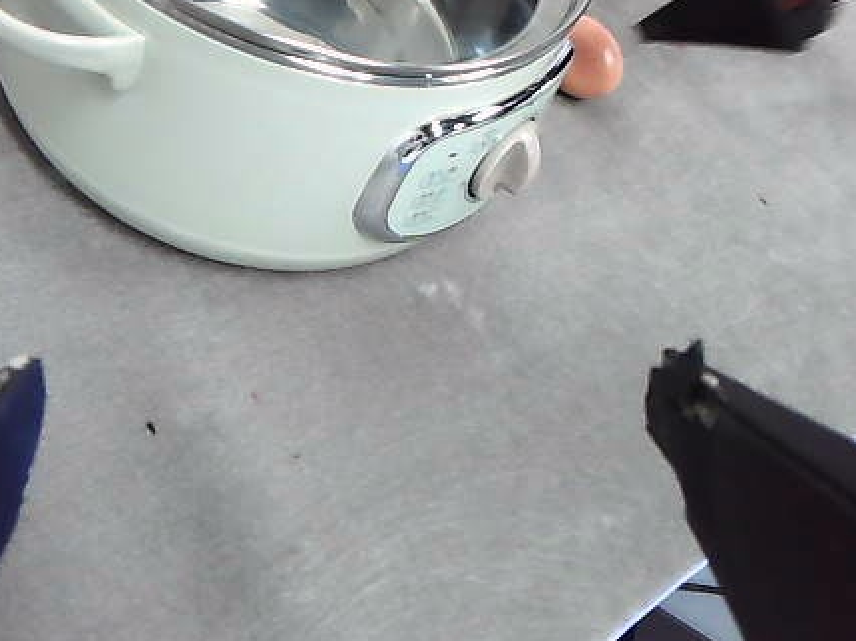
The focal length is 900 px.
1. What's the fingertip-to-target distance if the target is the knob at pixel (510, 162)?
24.0 centimeters away.
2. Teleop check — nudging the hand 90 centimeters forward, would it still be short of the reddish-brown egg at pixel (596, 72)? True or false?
false
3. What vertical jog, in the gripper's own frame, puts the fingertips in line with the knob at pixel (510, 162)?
The gripper's vertical error to the knob at pixel (510, 162), expressed in its own frame, is 3.9 centimeters down.
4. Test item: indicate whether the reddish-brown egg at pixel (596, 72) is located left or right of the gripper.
Hmm, right.
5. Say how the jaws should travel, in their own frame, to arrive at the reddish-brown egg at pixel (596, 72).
Move 14.2 centimeters to the right, 4.2 centimeters down and 40.4 centimeters forward.
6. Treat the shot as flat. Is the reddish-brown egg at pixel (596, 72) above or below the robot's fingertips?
In the shot, the reddish-brown egg at pixel (596, 72) is above the robot's fingertips.
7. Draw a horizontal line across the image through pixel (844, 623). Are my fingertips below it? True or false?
False.
